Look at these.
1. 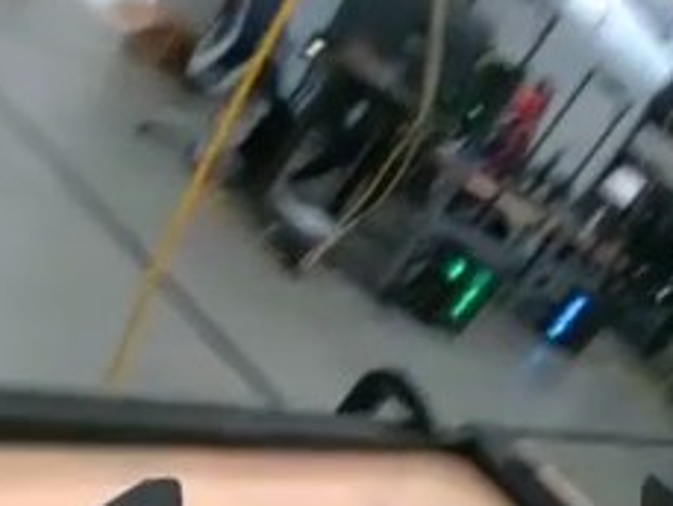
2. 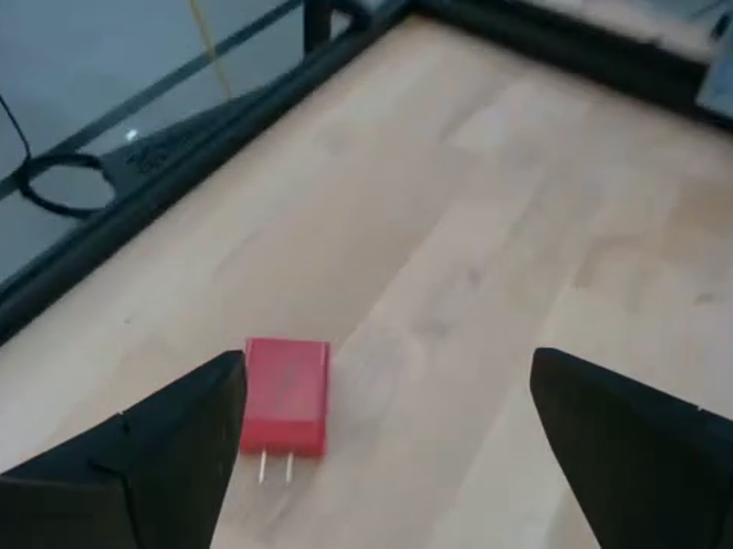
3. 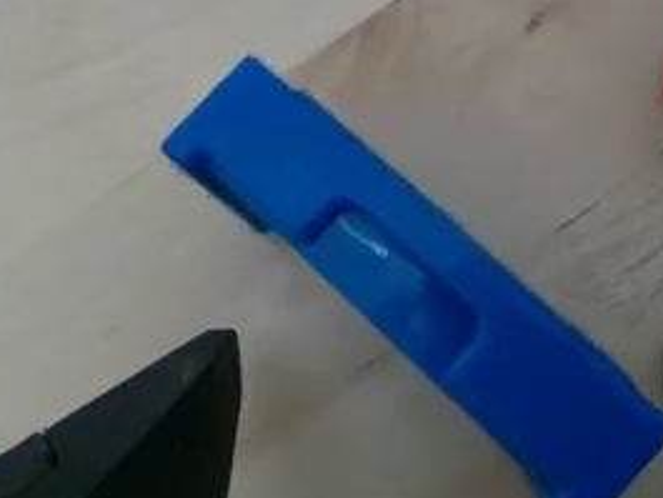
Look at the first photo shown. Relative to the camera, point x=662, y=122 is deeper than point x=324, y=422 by 447 cm.
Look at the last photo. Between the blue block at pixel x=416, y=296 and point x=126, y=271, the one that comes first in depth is the blue block at pixel x=416, y=296.
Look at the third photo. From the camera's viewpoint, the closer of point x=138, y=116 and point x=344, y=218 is point x=344, y=218.
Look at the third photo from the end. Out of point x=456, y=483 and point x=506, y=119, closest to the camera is point x=456, y=483.
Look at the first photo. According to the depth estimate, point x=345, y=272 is 498 cm from the camera.
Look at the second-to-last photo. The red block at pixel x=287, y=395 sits 25 cm from the camera.
